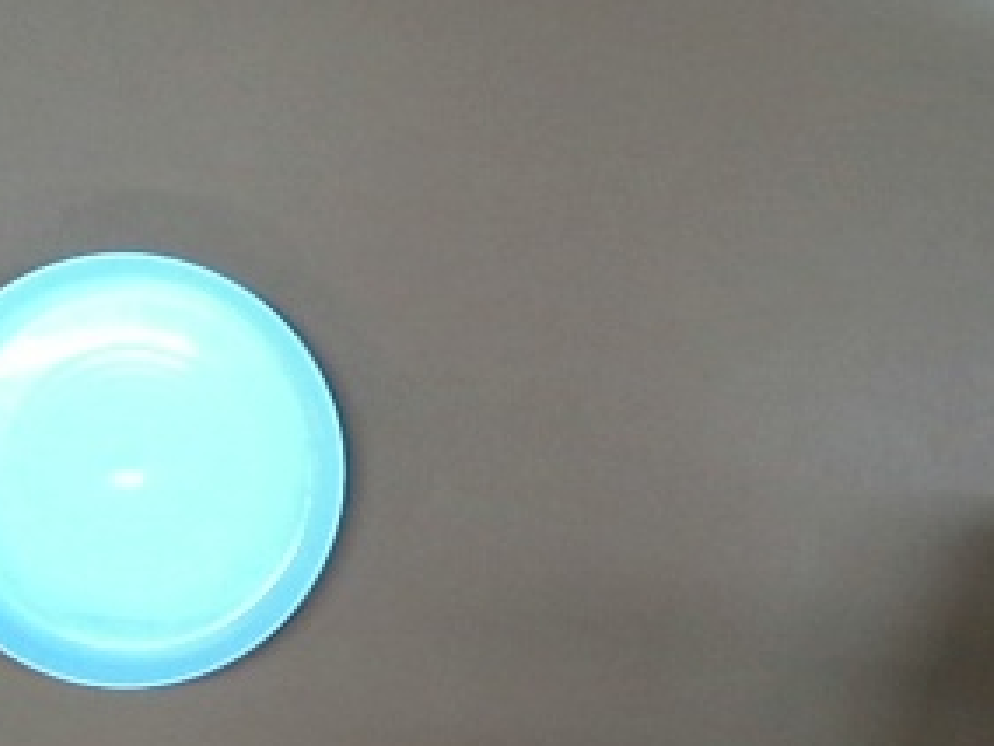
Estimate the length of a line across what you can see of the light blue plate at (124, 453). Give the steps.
Actual size ≈ 18.6 cm
Opposite edges: (126, 253), (126, 688)
Apparent size = 688 − 253 = 435 px
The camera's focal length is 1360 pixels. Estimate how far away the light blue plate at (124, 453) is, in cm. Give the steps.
Distance from the camera = focal length × actual size / apparent size = 1360 × 18.6 / 435 = 58.2 cm
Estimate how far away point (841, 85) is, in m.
0.617
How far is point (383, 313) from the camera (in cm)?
60.2
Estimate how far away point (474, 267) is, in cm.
60.5
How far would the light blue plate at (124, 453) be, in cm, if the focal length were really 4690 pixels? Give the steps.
Distance from the camera = focal length × actual size / apparent size = 4690 × 18.6 / 435 = 200.5 cm
